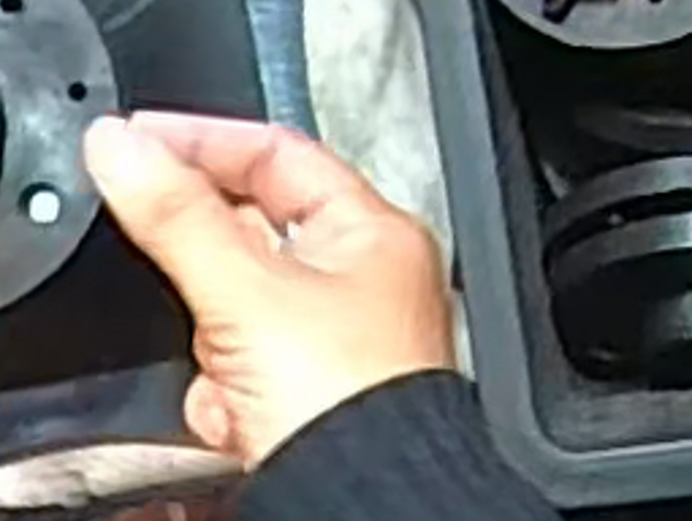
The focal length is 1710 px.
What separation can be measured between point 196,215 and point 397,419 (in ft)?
0.219

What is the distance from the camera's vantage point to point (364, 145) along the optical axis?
47.5 centimetres

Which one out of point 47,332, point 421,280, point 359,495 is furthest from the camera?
point 47,332

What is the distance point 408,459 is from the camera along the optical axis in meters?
0.355

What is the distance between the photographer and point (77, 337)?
47.6cm

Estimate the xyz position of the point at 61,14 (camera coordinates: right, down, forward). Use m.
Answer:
(-0.070, -0.060, 0.412)

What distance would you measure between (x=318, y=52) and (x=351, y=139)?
26 millimetres

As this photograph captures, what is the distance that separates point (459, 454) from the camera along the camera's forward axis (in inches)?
14.26

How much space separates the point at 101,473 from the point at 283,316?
14.1 centimetres

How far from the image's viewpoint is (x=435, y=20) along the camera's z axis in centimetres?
48.8

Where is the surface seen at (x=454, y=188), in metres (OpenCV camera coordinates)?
(0.031, -0.021, 0.487)

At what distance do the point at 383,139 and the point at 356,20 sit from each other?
0.034 metres

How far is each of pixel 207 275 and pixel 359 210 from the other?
0.044 meters

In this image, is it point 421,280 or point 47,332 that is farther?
point 47,332

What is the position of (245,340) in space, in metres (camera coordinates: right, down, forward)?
(-0.022, 0.017, 0.373)

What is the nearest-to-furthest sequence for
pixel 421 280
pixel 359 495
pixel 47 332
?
pixel 359 495, pixel 421 280, pixel 47 332

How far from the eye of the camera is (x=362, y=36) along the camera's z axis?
475 millimetres

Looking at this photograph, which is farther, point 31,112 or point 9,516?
point 9,516

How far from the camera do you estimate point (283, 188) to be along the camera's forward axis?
1.365ft

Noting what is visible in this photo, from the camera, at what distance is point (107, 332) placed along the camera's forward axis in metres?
0.473

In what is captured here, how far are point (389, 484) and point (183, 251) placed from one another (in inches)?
2.84

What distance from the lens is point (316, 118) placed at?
476 mm
